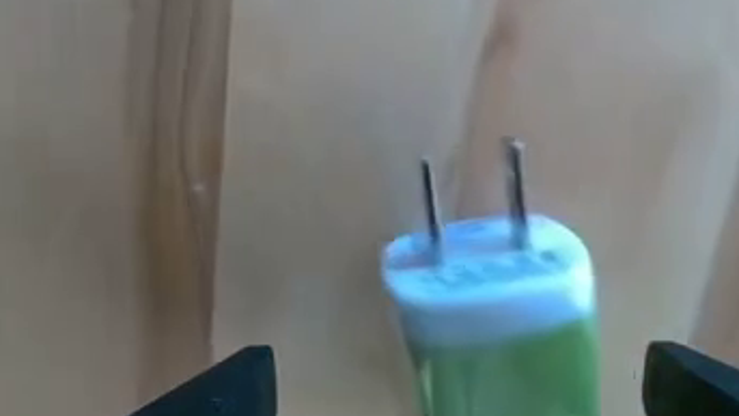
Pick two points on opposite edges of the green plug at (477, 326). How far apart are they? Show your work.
True span ≈ 2.7 cm
Edges: (406, 343), (595, 299)
Apparent span = sqrt((595 - 406)^2 + (343 - 299)^2) = 194 px
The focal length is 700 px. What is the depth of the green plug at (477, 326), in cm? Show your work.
Depth = focal length * true span / apparent span = 700 * 2.7 / 194 = 9.7 cm
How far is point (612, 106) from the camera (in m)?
0.118
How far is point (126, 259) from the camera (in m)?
0.115
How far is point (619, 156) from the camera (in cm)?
12.1
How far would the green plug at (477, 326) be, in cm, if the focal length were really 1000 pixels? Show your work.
Depth = focal length * true span / apparent span = 1000 * 2.7 / 194 = 13.9 cm
